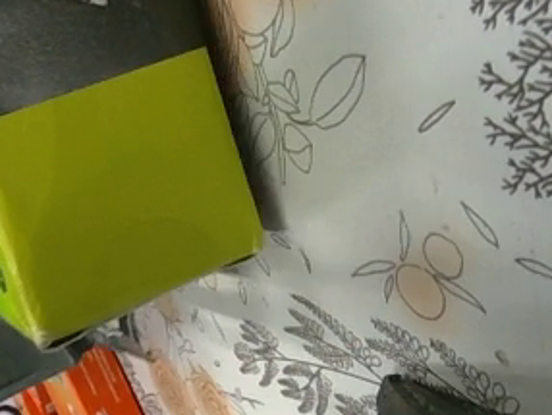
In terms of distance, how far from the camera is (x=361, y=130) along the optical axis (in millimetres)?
130

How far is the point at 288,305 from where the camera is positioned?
178 millimetres

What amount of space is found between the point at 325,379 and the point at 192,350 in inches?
3.32

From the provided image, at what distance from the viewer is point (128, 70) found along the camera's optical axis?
147mm

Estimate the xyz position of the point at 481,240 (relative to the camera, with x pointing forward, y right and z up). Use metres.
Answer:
(0.117, 0.030, -0.005)

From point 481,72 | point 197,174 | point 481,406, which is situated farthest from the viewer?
point 197,174

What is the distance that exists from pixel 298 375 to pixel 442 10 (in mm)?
106

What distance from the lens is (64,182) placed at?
5.62 inches

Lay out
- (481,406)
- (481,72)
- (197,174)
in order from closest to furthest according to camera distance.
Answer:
(481,72) → (481,406) → (197,174)

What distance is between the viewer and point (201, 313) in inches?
9.00

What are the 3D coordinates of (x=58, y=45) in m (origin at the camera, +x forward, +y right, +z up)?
(0.141, -0.040, 0.030)

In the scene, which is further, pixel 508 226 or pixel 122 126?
pixel 122 126

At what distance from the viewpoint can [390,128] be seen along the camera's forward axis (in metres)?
0.124

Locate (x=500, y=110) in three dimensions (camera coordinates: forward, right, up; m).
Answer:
(0.105, 0.029, 0.012)

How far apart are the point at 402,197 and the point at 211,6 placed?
0.188 feet

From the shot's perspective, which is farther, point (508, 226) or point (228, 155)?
point (228, 155)

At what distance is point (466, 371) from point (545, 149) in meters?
0.046

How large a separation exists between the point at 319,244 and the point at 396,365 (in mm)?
28

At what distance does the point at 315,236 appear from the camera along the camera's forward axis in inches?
6.13

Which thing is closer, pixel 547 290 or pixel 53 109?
pixel 547 290

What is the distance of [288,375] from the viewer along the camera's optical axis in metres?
0.193

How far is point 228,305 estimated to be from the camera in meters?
0.209
